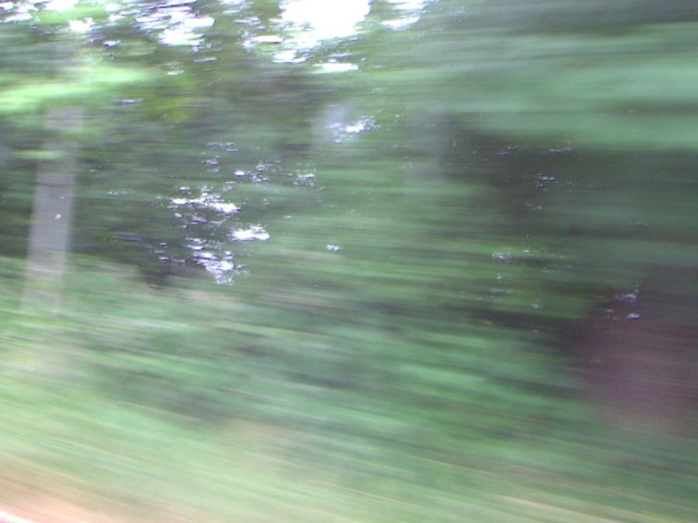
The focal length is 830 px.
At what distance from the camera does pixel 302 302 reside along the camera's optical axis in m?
6.02

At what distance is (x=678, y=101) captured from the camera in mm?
3067

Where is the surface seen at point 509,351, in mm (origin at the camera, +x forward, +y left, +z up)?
(5243, -967, -539)

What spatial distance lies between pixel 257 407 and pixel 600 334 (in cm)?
229

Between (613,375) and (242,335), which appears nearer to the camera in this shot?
(613,375)

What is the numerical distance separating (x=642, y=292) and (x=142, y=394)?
3.74 m

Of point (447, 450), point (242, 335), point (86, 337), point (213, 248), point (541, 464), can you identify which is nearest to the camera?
point (541, 464)

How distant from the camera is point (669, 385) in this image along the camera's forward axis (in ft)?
16.7

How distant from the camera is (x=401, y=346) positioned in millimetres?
5885

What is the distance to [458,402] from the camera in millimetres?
5031

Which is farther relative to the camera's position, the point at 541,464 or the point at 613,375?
the point at 613,375

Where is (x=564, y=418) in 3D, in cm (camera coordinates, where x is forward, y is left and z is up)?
(509, -126, -90)

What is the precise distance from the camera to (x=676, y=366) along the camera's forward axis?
5128 millimetres

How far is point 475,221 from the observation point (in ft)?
17.8

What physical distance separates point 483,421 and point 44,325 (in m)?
4.15

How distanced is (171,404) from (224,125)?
5569mm

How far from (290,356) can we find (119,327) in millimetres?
1867

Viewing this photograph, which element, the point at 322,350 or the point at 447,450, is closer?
the point at 447,450

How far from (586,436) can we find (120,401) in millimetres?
3522

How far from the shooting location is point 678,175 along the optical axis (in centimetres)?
344

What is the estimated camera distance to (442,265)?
556 cm

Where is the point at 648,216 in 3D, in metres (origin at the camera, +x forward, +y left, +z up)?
(3.49, -1.18, 0.17)

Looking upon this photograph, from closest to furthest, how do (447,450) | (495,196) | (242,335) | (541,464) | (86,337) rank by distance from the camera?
(541,464)
(447,450)
(495,196)
(242,335)
(86,337)
